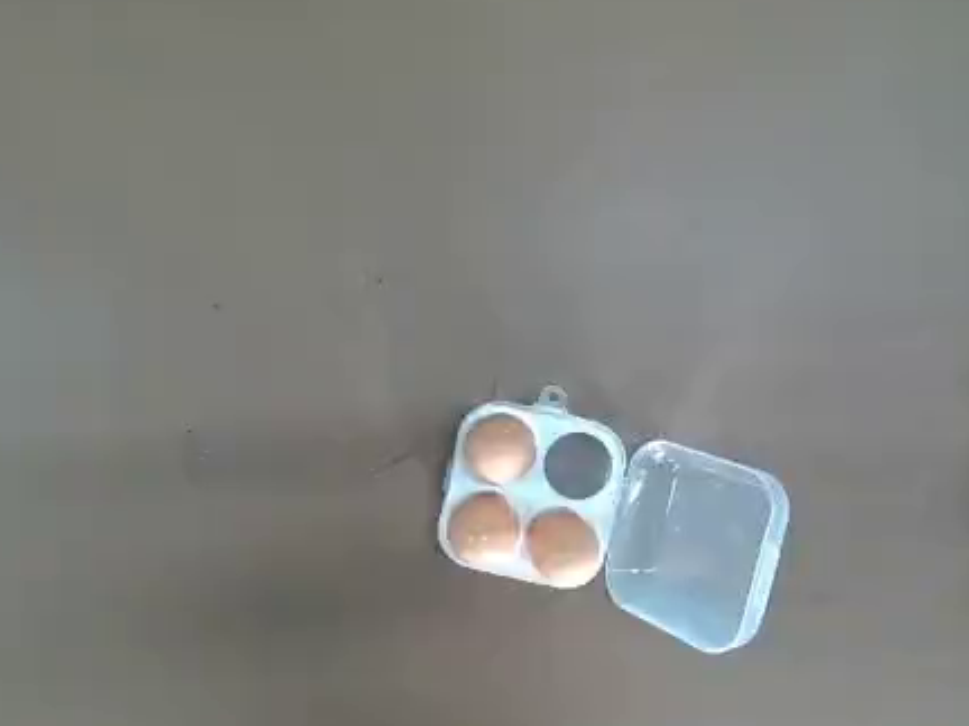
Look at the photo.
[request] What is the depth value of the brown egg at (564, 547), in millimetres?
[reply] 491
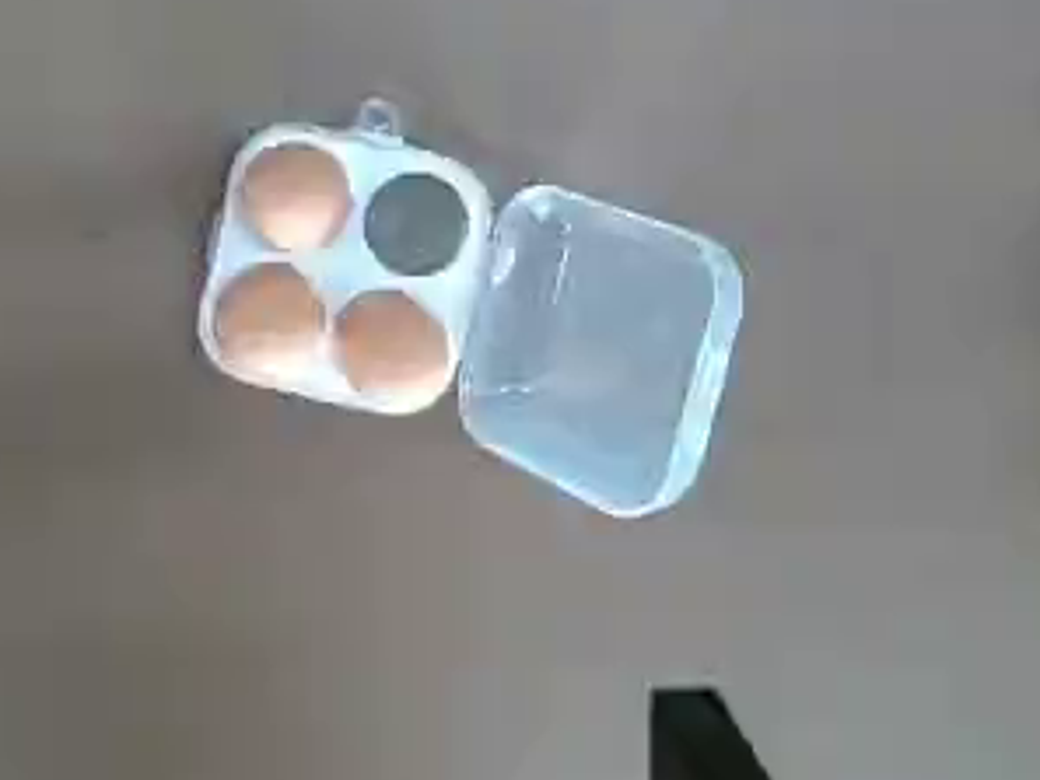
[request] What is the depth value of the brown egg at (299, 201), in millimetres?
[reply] 499
